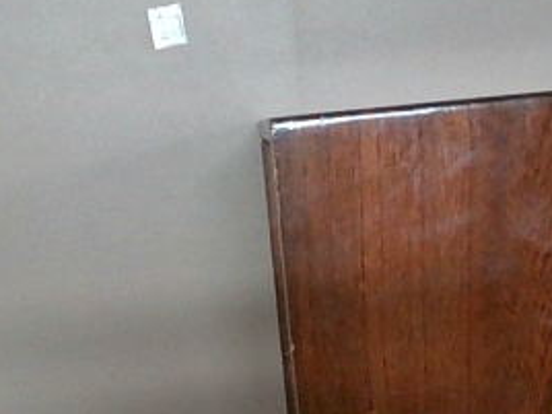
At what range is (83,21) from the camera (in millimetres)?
580

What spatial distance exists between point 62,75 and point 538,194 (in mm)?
353

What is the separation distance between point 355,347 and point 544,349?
0.096 metres

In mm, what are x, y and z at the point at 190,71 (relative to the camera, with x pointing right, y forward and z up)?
(-63, 588, 99)

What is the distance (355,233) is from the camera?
1.284 feet

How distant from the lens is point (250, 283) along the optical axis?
605mm

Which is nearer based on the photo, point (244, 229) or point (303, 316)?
point (303, 316)

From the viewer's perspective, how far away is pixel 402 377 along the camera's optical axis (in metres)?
0.399

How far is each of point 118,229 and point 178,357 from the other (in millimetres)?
108

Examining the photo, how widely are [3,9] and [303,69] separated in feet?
0.732

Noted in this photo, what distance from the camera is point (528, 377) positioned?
403mm

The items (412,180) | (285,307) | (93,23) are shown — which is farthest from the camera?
(93,23)

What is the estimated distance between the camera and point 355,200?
15.36 inches

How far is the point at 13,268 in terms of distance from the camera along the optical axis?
0.594 metres

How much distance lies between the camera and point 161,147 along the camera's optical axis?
59.2 cm

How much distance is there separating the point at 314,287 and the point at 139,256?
0.239m

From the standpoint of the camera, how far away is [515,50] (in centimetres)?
59.9

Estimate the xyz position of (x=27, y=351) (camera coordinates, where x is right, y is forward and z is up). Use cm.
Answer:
(-19.0, 60.1, -11.0)

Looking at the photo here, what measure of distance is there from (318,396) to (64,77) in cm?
31.8

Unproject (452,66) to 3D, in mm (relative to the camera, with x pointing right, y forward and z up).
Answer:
(130, 598, 103)

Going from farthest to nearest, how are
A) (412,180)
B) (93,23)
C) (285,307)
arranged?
(93,23), (285,307), (412,180)

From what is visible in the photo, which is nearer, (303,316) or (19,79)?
(303,316)

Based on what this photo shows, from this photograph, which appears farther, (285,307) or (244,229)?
(244,229)
